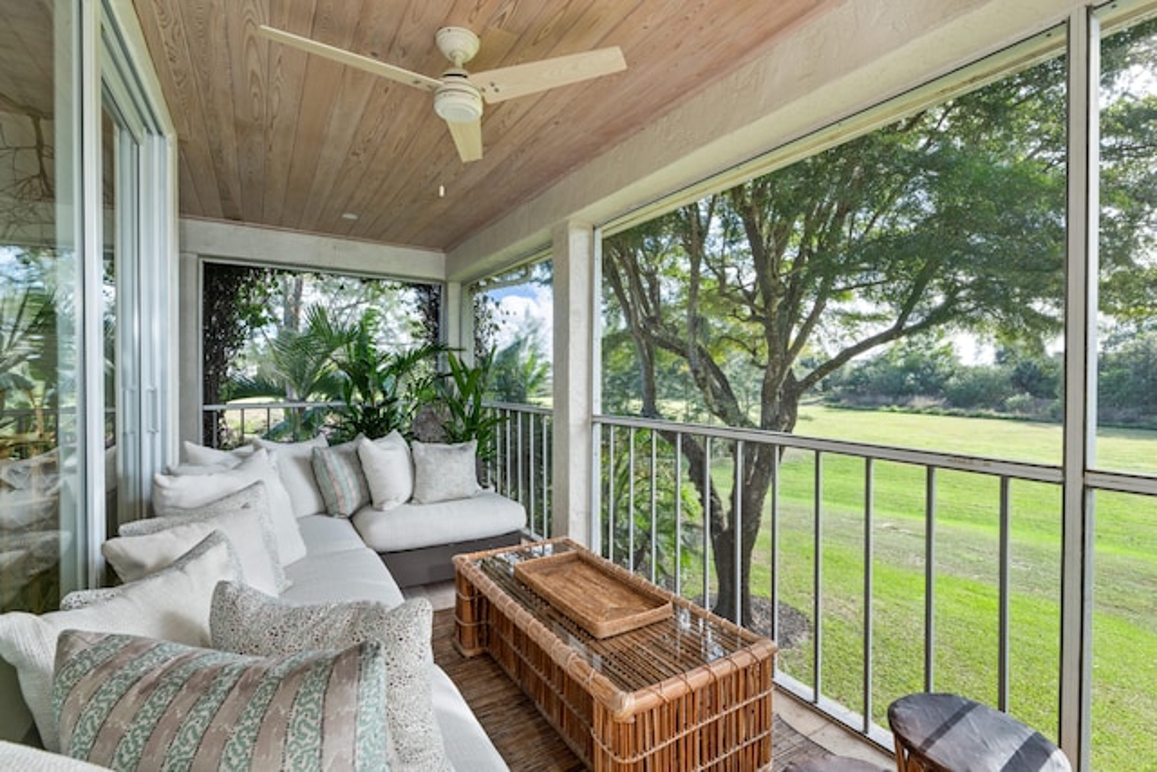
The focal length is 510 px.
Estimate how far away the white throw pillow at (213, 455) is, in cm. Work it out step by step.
Endpoints: (181, 445), (255, 450)
Real size ≈ 35.1 cm
Apparent size = √((255 - 181)² + (450 - 445)²) = 74 px
Depth = focal length · real size / apparent size = 510 · 35.1 / 74 = 241.9 cm
